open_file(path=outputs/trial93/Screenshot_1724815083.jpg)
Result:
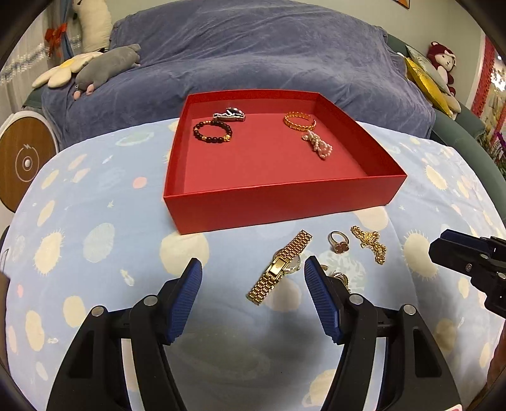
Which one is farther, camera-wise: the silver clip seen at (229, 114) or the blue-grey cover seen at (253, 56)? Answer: blue-grey cover
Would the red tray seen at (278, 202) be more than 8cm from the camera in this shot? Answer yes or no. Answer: yes
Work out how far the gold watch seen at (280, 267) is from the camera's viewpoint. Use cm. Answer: 14.9
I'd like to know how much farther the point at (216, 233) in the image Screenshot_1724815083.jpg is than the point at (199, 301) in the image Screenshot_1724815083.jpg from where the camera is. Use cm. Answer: 3.8
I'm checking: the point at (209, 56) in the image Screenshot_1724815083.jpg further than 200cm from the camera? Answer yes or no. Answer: no
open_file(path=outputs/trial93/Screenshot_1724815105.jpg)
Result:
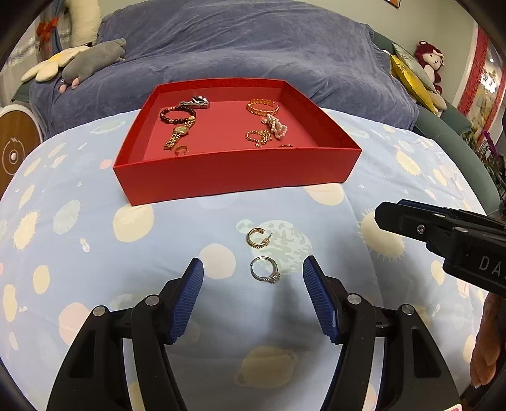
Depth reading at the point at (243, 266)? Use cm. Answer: 14.5
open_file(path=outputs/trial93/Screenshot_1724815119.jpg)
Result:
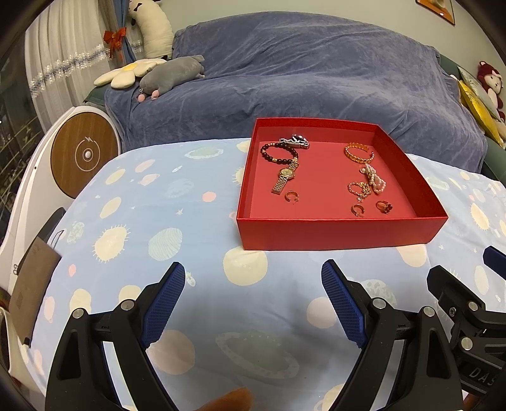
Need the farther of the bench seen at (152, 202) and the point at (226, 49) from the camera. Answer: point at (226, 49)
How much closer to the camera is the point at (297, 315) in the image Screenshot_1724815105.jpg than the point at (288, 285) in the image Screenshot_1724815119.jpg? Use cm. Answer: 4.7
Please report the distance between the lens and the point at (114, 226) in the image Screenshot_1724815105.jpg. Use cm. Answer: 14.9
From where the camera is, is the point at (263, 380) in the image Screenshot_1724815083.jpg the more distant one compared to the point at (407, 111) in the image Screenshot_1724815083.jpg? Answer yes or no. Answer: no
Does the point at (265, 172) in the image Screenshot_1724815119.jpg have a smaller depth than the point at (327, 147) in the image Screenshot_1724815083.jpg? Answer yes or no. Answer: no
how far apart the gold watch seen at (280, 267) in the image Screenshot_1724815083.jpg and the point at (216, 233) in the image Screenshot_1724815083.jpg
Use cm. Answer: 6.3
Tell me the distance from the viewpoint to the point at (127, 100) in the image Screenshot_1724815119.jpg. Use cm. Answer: 79.1
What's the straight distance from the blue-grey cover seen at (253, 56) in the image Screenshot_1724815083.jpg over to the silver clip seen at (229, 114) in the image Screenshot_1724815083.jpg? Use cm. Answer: 73.4
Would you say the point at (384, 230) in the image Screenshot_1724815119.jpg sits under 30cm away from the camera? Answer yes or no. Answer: yes
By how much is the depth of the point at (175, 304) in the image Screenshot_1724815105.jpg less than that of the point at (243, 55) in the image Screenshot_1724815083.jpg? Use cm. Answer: 66.1
